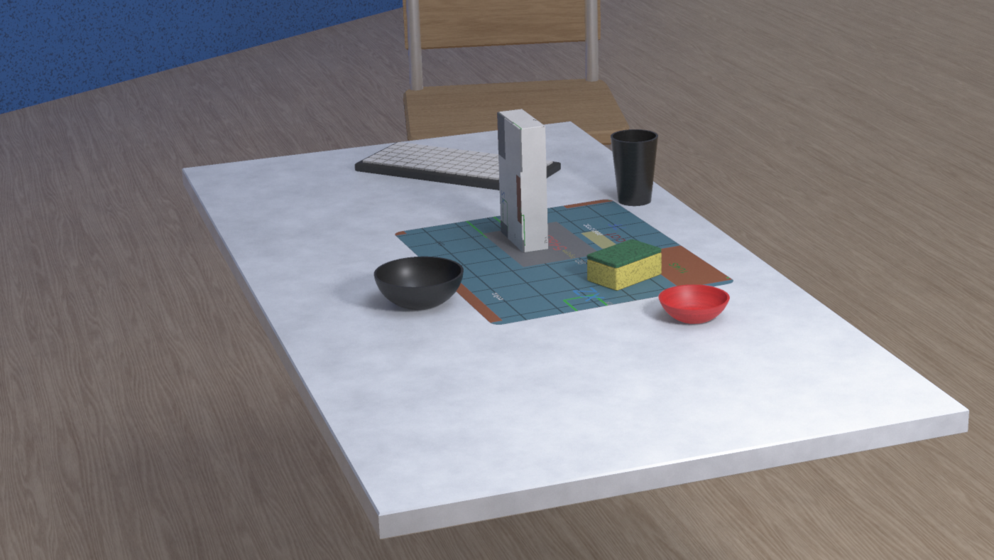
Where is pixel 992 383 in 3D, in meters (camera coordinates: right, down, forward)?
(0.955, 0.199, 3.528)

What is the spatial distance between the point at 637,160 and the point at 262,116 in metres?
2.996

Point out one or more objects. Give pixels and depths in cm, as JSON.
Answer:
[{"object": "sponge", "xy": [624, 264], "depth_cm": 237.9}, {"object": "box", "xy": [522, 180], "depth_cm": 249.6}]

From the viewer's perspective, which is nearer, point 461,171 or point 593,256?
point 593,256

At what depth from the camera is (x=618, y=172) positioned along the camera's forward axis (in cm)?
269.8

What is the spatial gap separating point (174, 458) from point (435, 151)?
2.692 ft

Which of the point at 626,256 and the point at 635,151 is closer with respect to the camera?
the point at 626,256

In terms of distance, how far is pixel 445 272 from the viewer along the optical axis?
239.4 cm

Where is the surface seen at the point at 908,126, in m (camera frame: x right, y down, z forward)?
(1.164, -0.433, 5.184)

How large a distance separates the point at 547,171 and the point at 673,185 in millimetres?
1940

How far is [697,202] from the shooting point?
15.141 ft

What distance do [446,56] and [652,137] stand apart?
3495 millimetres

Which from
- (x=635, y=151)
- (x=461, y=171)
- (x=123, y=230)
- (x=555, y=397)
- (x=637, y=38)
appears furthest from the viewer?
(x=637, y=38)

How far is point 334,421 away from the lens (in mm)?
2037

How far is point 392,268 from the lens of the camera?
239.3 centimetres

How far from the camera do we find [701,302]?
2312 millimetres

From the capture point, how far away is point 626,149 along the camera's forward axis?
267.0 centimetres

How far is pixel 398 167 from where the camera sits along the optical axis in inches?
113.44
